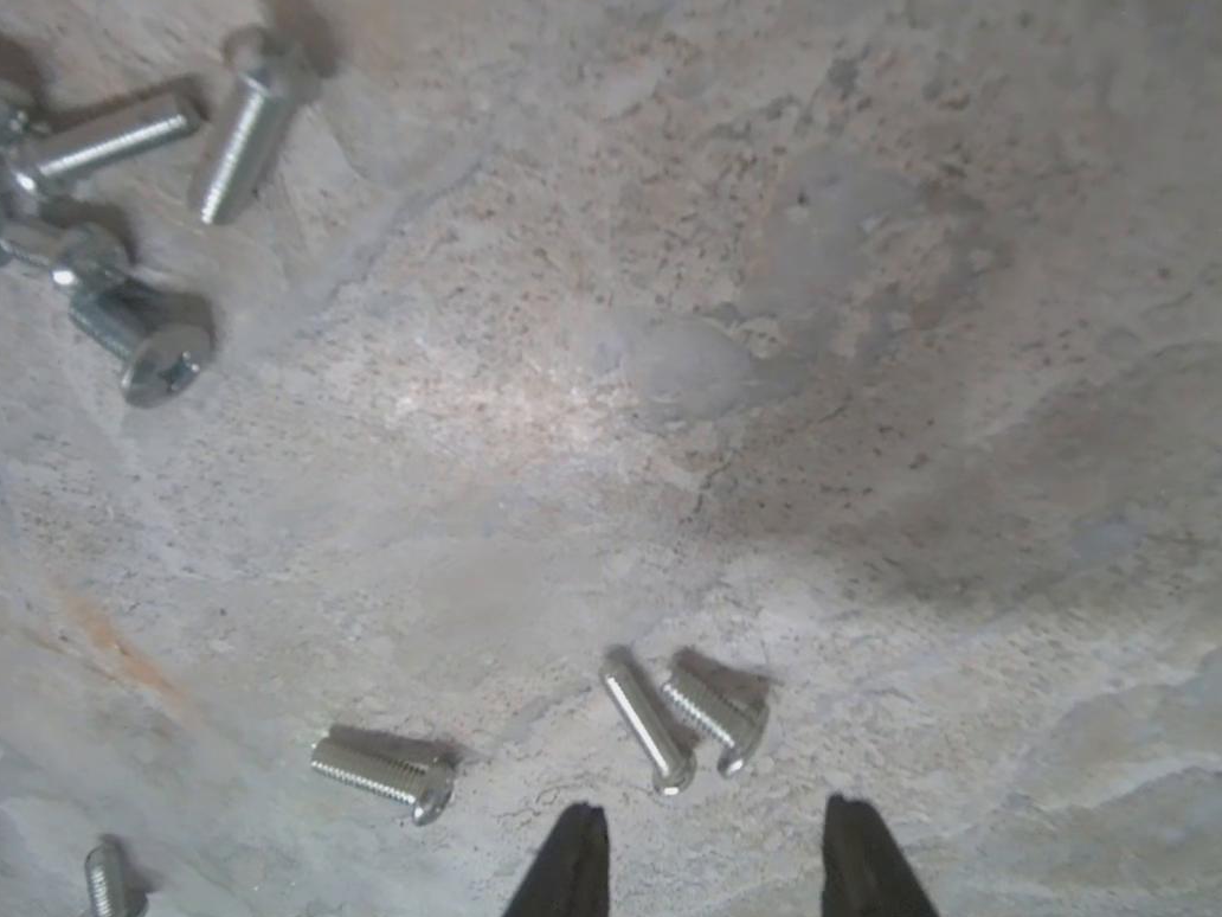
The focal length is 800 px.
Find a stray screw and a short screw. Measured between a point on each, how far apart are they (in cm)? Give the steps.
Stray screw: at (413, 782), depth ≈ 13.5 cm
Short screw: at (161, 353), depth ≈ 10.2 cm
Difference in the image plane ≈ 6.9 cm
Depth difference = 13.5 - 10.2 = 3.3 cm
Total distance = sqrt(difference in the image plane^2 + depth difference^2) = sqrt(6.9^2 + 3.3^2) = 7.6 cm
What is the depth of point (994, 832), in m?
0.133
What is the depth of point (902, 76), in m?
0.086
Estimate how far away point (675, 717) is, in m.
0.128
